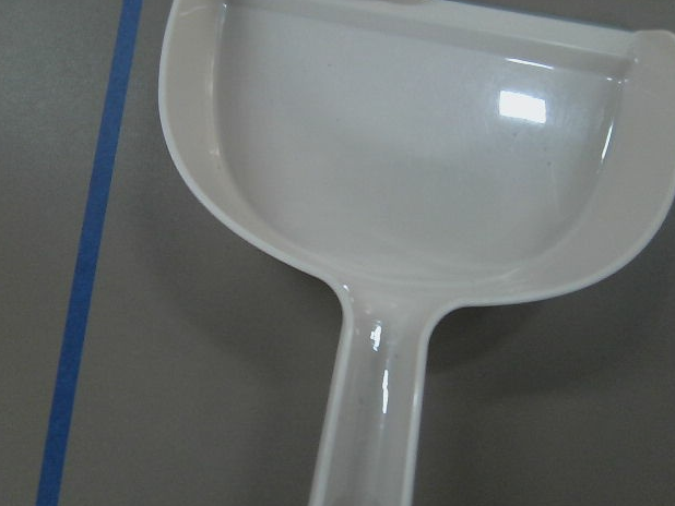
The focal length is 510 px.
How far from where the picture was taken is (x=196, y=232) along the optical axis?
9.61 inches

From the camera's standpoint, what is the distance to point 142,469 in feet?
0.748

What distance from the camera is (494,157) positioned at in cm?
24.8

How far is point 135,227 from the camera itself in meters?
0.244

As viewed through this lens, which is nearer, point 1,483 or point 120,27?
point 1,483

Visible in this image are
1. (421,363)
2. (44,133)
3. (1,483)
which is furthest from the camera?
(44,133)

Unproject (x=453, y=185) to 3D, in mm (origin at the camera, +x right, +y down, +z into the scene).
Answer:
(56, -32, 246)

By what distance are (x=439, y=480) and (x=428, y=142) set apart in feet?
0.518

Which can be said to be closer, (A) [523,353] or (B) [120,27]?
(A) [523,353]

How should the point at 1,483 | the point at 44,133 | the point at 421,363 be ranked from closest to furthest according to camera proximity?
the point at 421,363, the point at 1,483, the point at 44,133

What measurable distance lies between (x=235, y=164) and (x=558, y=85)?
16.4 cm

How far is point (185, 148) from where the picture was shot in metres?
0.220

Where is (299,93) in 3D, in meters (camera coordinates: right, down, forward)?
(-0.019, -0.079, 0.252)

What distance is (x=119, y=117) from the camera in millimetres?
253

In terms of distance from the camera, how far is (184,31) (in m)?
0.239

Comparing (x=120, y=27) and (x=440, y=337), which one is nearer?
(x=440, y=337)

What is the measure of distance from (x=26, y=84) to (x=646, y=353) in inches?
12.91

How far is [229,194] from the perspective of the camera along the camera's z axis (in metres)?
0.235

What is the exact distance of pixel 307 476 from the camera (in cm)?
22.7

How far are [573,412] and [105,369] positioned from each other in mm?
216

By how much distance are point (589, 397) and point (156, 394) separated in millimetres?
199

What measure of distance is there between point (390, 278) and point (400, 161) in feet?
0.193

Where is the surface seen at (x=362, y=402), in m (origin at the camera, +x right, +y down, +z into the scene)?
(0.009, 0.057, 0.194)
